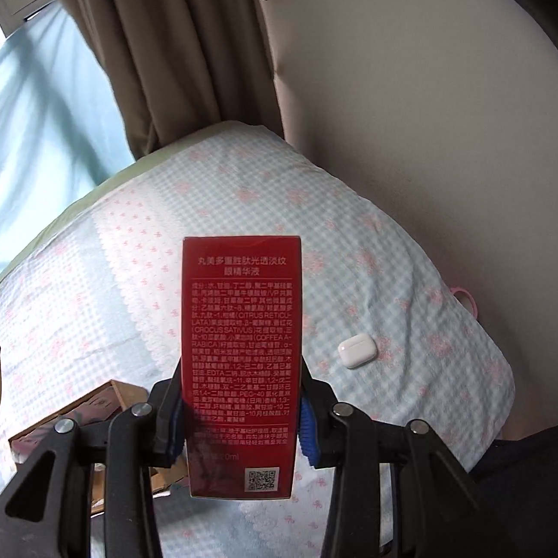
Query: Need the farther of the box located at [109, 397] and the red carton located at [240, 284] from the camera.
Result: Probably the box.
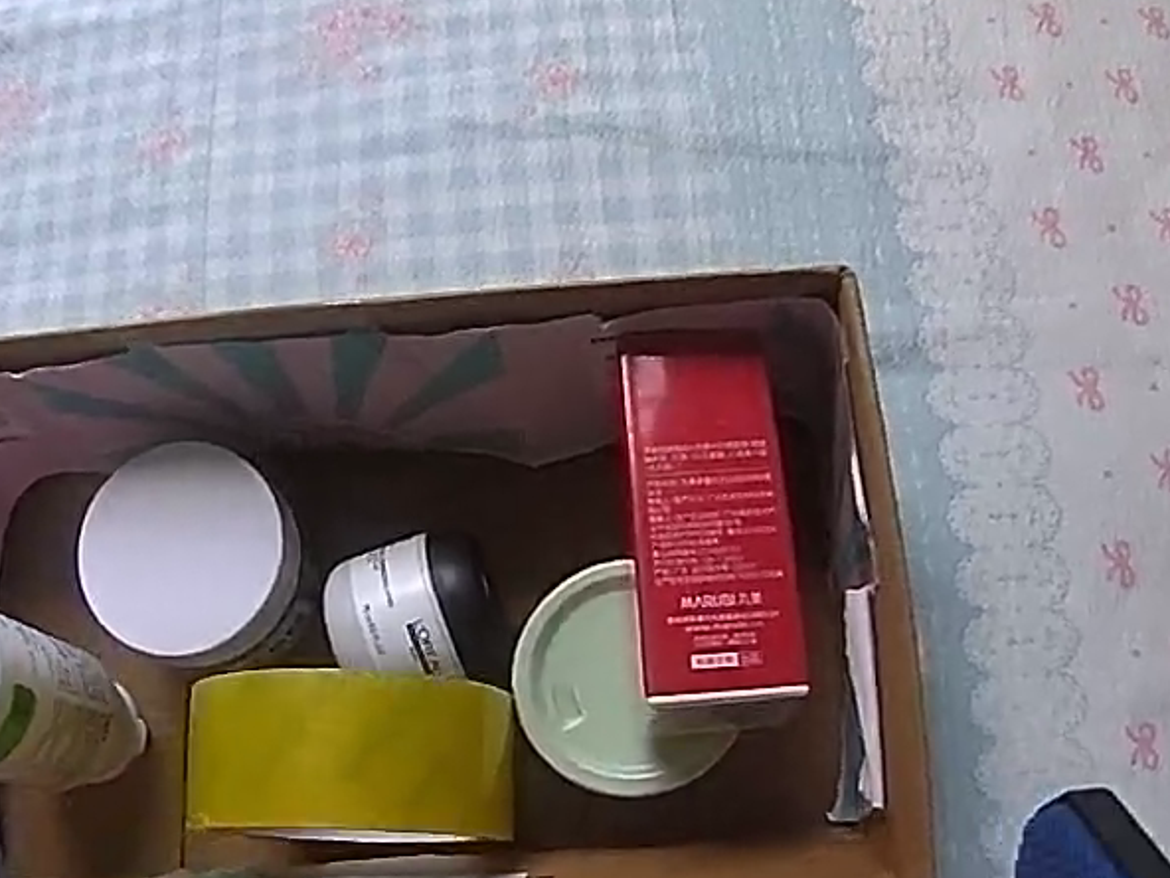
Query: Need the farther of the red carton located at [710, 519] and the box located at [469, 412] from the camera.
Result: Probably the box.
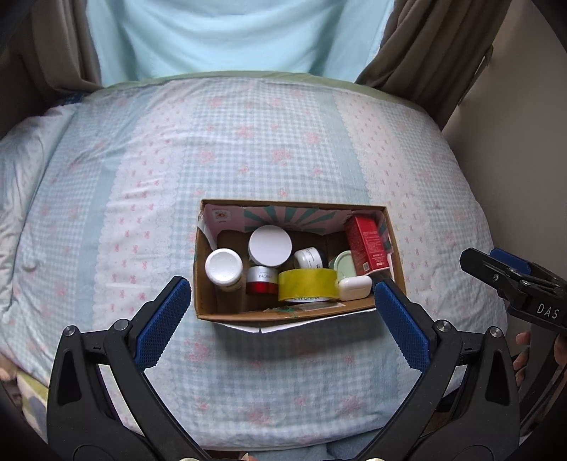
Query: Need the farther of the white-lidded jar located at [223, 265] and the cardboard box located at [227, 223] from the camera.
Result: Probably the cardboard box.
